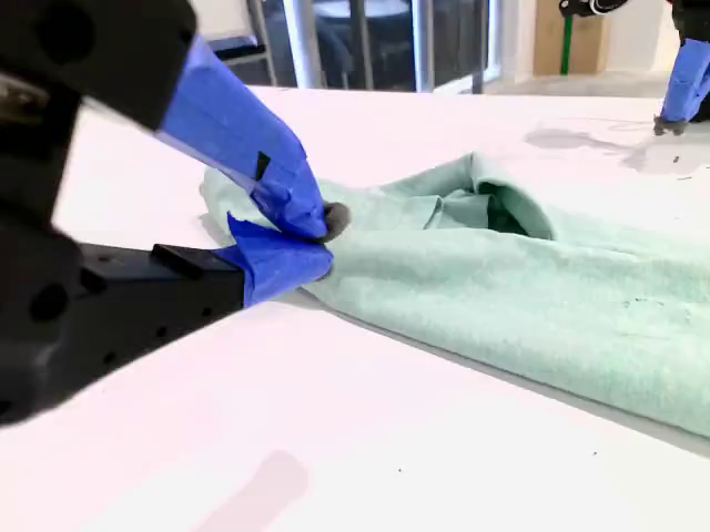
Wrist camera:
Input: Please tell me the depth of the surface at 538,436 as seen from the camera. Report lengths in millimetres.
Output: 118 mm or so.
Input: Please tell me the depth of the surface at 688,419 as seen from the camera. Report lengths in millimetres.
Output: 112 mm or so.
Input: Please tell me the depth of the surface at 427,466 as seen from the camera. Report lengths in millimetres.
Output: 114 mm or so.
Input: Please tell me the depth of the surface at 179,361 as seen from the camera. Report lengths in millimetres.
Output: 158 mm or so.
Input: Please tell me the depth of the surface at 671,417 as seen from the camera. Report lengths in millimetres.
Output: 114 mm or so.
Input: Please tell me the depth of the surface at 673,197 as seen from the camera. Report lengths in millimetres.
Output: 241 mm or so.
